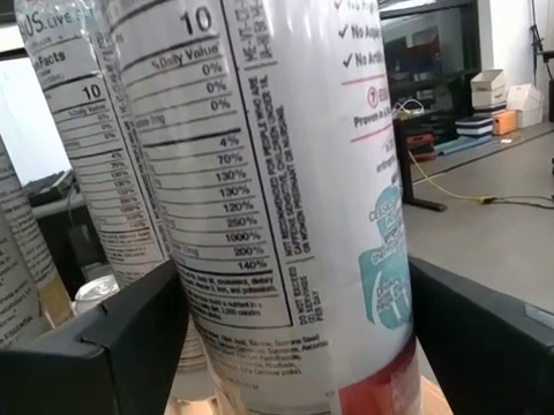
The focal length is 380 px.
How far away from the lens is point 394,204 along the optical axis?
0.271 feet

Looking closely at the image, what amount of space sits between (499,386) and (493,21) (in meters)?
4.854

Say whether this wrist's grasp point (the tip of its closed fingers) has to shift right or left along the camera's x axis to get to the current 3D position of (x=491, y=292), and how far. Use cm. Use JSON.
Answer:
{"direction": "right", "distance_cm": 3.8}

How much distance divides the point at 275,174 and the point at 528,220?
9.185 ft

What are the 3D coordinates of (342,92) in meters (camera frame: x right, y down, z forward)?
(0.012, -0.021, 0.069)

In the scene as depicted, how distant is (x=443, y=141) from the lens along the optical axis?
4.470 meters

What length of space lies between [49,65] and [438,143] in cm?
482.1

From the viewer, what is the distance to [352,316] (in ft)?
0.254

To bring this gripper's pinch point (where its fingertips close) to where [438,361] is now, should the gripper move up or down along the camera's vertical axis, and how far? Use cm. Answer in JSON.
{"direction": "down", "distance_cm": 1.8}

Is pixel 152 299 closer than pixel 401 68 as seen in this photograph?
Yes

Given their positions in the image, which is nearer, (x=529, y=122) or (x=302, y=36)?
(x=302, y=36)

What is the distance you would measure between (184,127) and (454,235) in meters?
2.615

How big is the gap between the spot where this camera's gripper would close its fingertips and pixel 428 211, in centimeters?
296.1

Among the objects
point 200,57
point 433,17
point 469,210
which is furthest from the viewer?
point 433,17

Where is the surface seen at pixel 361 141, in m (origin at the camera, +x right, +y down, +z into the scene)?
(0.016, -0.013, 0.073)

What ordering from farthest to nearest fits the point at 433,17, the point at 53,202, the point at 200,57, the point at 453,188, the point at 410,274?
the point at 433,17 > the point at 453,188 > the point at 53,202 > the point at 410,274 > the point at 200,57

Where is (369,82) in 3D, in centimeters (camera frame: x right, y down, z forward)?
(1.8, -2.4, 7.3)

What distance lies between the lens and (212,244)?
0.243ft

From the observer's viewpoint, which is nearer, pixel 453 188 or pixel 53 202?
pixel 53 202

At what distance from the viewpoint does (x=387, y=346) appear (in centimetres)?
8.2

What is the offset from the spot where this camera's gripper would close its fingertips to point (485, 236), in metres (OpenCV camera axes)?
(1.269, 0.162, 2.196)

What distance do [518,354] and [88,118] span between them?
0.119 meters

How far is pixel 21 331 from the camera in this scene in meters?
0.115

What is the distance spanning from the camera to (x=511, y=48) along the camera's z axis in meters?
4.007

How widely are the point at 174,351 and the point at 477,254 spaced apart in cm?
237.3

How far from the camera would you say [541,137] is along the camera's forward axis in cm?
388.2

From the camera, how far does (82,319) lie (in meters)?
0.067
